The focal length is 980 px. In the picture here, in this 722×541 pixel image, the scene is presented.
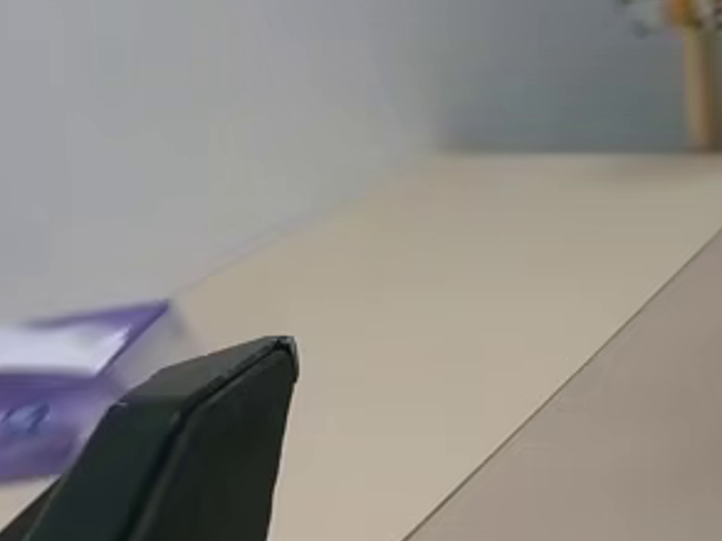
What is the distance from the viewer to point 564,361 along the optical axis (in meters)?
0.538

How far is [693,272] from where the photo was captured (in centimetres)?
60.1

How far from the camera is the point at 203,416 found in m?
0.079

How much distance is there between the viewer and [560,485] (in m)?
0.421

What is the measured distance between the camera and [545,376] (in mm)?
528

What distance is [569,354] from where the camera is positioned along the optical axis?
1.792 ft

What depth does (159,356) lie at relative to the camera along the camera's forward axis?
0.570 m

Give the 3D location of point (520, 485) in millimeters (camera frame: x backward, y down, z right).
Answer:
(-431, 97, 72)

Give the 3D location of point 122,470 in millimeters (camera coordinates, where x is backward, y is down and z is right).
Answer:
(-72, 14, -17)

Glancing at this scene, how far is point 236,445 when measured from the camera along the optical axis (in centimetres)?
8.4

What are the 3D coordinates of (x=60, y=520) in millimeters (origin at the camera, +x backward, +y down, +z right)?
(-69, 17, -20)

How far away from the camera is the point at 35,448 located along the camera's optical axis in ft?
1.752
